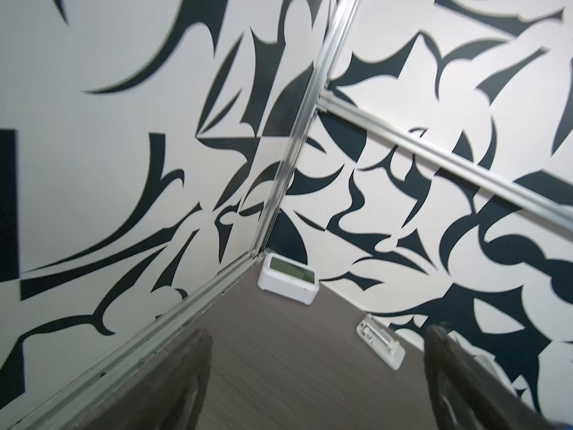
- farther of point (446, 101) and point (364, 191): point (364, 191)
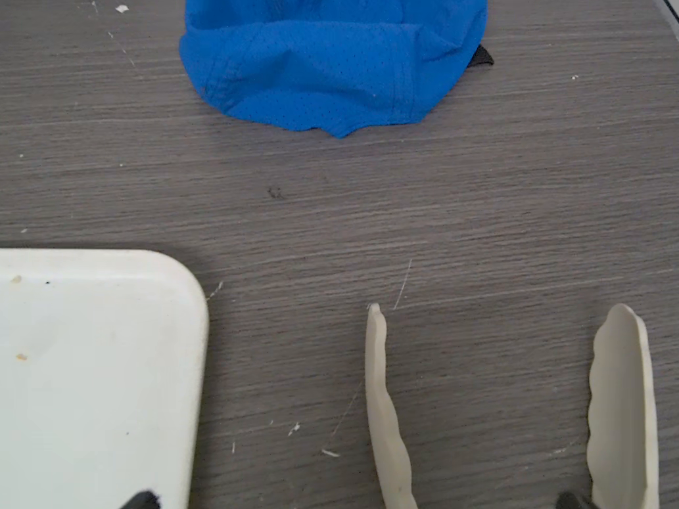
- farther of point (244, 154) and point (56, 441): point (244, 154)
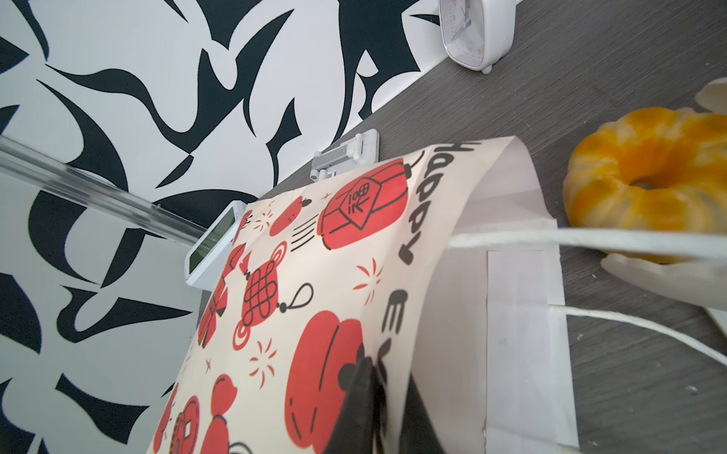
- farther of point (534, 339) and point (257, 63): point (257, 63)
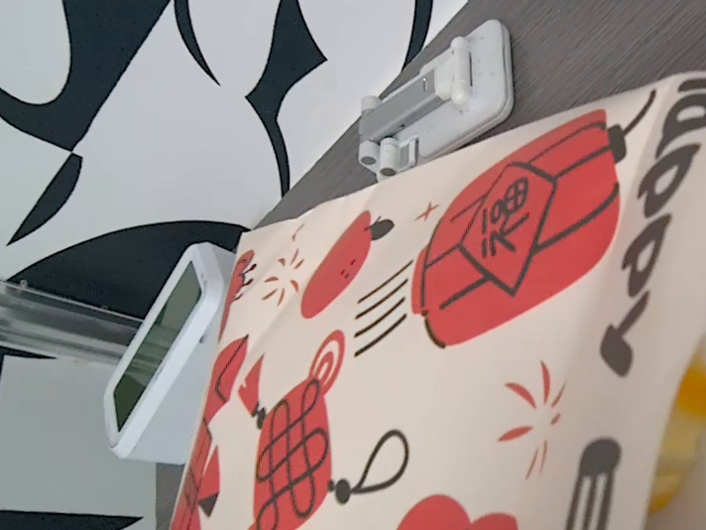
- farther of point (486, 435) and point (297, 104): point (297, 104)
